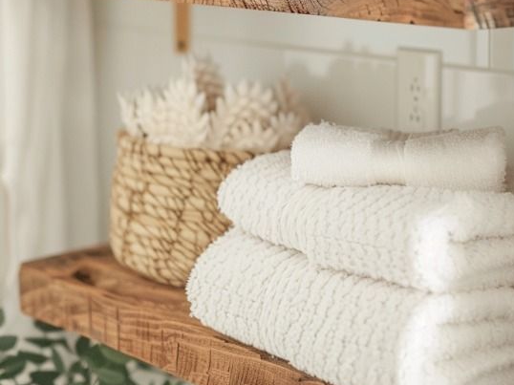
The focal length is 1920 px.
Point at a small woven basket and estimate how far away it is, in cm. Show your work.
Position in the image: (166, 205)
Opposite edges: (145, 275), (183, 148)
Size in pixels = √((183 - 145)² + (275 - 148)²) = 133 px
Physical size ≈ 12.1 cm
Distance from the camera = focal length · physical size / size in pixels = 1920 · 12.1 / 133 = 174.7 cm
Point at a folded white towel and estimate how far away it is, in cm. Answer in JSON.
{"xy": [366, 325], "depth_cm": 144.2}
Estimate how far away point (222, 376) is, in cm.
158.3
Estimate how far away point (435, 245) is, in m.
1.427
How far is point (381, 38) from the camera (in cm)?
177.3
